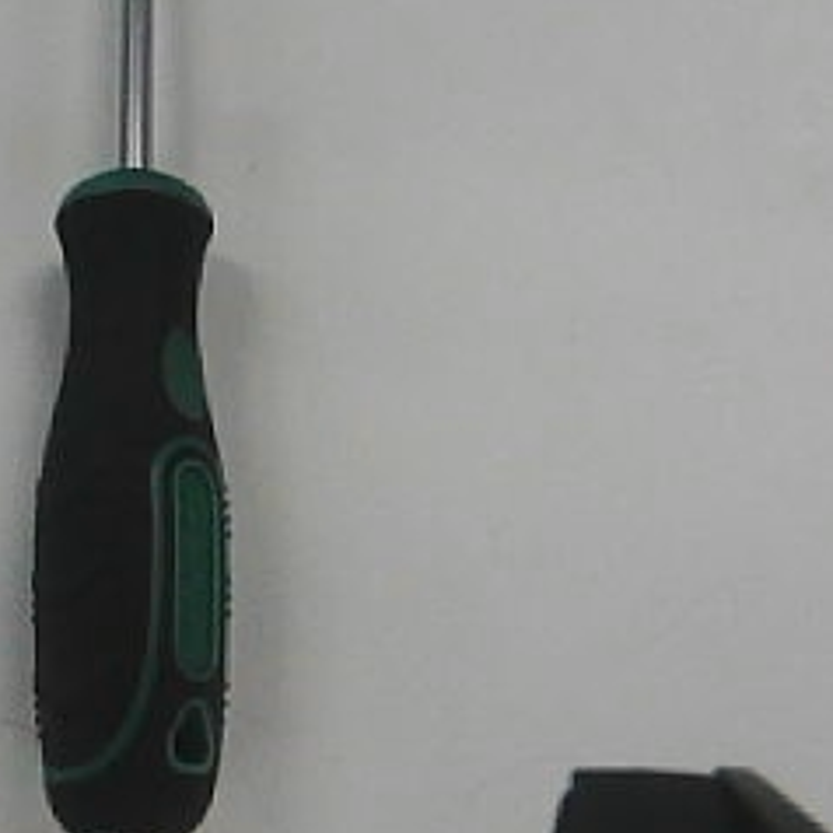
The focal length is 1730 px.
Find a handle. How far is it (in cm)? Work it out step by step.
Pixel: (134, 575)
Endpoints: (40, 509), (222, 509)
Apparent span = 222 - 40 = 182 px
True span ≈ 2.8 cm
Distance = focal length · true span / apparent span = 1730 · 2.8 / 182 = 26.6 cm
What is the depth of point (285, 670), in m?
0.28
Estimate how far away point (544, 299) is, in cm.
30.2
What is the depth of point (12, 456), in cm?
29.6
